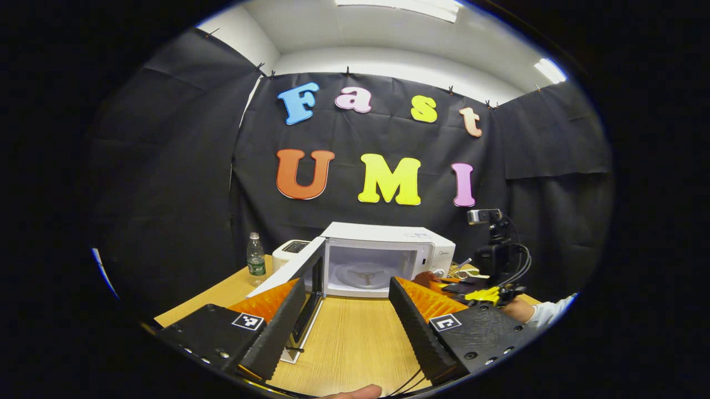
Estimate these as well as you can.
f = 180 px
how far away is the bottle at (255, 260) from the camera in this shot
Roughly 0.465 m
Check: the door at (317, 272) nearer than 0.9 m to camera? Write 1 for yes and 0 for no.
1
How far off is pixel (391, 124) from whoever took this picture?
Roughly 0.910 m
Find the real distance, not the image one, between the bottle at (255, 260) and the door at (317, 272).
Roughly 0.210 m
distance from pixel (235, 291) to pixel (409, 190)?
Roughly 0.918 m
Nearer to camera: pixel (235, 291), or pixel (409, 133)?
Pixel (235, 291)
